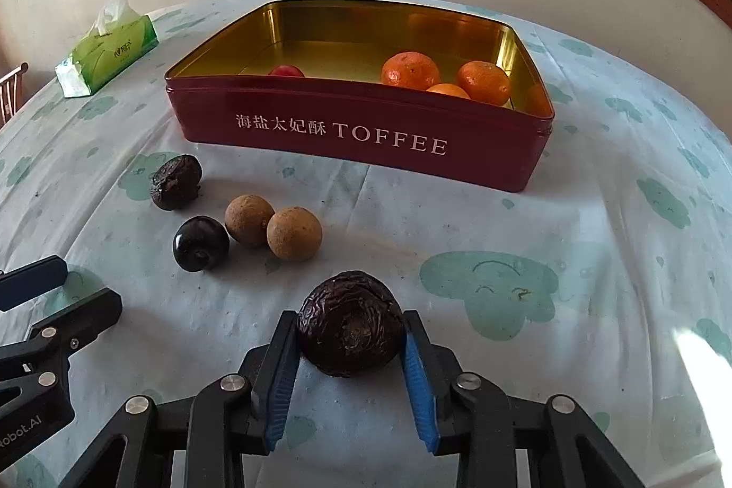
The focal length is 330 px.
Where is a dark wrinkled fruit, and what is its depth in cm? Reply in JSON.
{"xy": [349, 321], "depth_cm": 10.2}
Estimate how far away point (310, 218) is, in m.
0.136
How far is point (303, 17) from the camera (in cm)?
27.1
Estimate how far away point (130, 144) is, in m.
0.208
